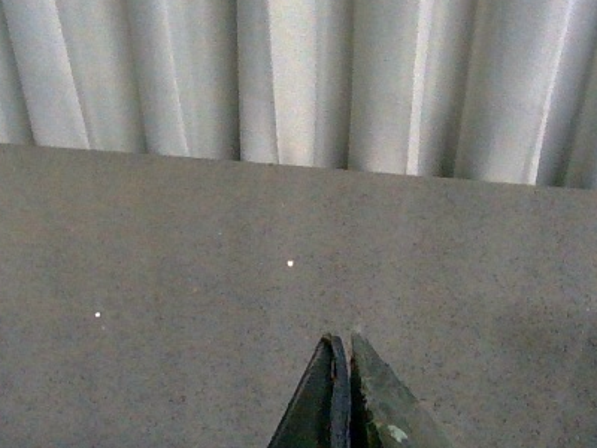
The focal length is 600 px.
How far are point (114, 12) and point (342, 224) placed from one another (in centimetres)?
35.1

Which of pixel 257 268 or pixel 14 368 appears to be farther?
pixel 257 268

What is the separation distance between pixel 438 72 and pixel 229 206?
27.2 cm

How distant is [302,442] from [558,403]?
38.4cm

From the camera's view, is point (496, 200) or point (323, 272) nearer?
point (323, 272)

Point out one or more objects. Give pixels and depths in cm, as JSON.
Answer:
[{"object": "curtain", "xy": [260, 11], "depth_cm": 60.8}]

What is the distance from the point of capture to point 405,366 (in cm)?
43.1

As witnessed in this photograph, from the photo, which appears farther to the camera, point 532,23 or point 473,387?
point 532,23

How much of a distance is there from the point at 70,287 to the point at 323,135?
34.3 cm

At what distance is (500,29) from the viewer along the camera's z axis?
602mm

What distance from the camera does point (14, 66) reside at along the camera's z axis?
2.375ft

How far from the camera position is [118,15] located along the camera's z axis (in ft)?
2.19

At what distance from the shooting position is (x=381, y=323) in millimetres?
474

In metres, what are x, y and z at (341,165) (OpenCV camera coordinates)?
(0.053, -0.073, 0.744)

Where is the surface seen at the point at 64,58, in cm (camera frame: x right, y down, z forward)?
(-27.3, -19.2, 68.9)

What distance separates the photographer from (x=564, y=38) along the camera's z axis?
0.61 meters

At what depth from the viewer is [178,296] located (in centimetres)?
50.3

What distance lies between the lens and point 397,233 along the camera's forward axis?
59.4 centimetres
